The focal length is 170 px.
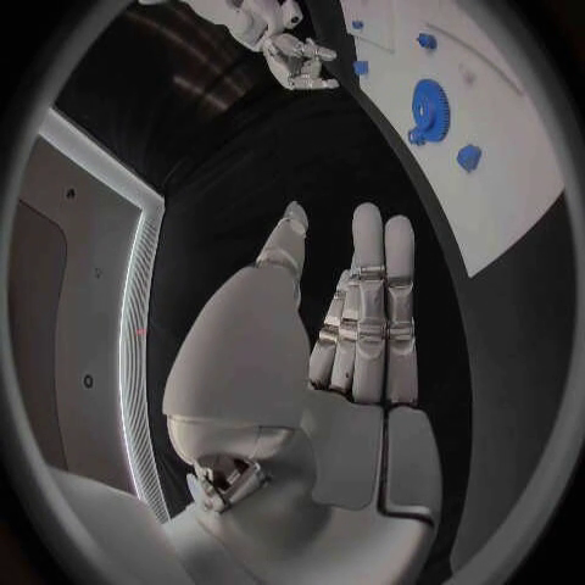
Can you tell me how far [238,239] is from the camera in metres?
0.862

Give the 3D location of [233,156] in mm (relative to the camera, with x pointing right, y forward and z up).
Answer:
(-495, 1103, 864)

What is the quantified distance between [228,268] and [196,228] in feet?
1.637

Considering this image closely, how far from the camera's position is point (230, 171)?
106.0 cm

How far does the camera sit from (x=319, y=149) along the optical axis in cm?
80.2

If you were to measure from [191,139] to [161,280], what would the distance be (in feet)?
3.593

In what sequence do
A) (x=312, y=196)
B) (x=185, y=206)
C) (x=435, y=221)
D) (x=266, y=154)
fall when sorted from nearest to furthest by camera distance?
1. (x=435, y=221)
2. (x=312, y=196)
3. (x=266, y=154)
4. (x=185, y=206)

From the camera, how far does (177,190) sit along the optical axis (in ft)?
4.599

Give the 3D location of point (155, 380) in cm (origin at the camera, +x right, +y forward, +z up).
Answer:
(-104.3, 90.0, -53.3)

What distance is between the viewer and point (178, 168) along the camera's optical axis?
1.322 metres

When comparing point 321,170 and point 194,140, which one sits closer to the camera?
point 321,170

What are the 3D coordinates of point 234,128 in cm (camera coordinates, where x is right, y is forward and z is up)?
(-57.0, 120.6, 122.5)

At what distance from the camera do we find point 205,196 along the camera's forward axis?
111.3cm

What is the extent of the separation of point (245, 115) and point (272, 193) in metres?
0.925

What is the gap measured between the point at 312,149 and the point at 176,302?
1.172 metres

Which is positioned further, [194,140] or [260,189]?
[194,140]

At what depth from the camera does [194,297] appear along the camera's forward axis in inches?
35.34

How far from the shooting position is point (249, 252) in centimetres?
81.1

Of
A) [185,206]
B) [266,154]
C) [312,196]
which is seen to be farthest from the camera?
[185,206]

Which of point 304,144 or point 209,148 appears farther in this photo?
point 209,148

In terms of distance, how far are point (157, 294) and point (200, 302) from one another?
0.632 m

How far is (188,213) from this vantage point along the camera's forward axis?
3.808ft

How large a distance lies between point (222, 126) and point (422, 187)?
1657 mm
